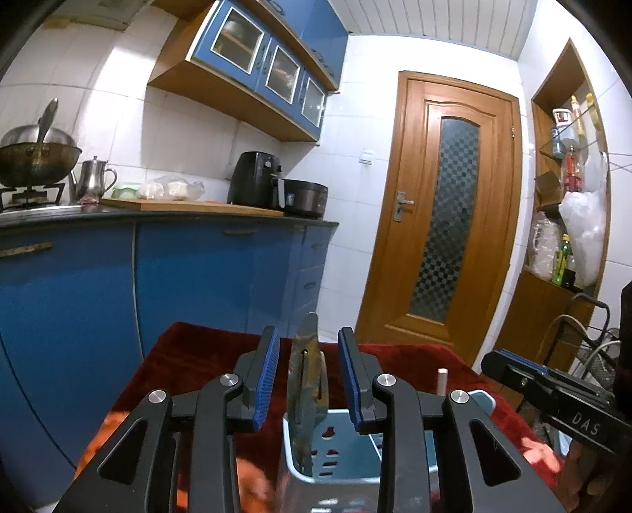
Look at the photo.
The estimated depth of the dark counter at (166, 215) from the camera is 19.2 in.
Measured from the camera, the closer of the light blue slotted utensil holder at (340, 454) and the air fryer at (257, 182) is the light blue slotted utensil holder.
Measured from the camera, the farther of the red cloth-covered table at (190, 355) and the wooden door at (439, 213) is the wooden door.
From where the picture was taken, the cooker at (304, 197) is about 51.9 in away.
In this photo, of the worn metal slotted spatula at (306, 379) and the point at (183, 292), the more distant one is the point at (183, 292).
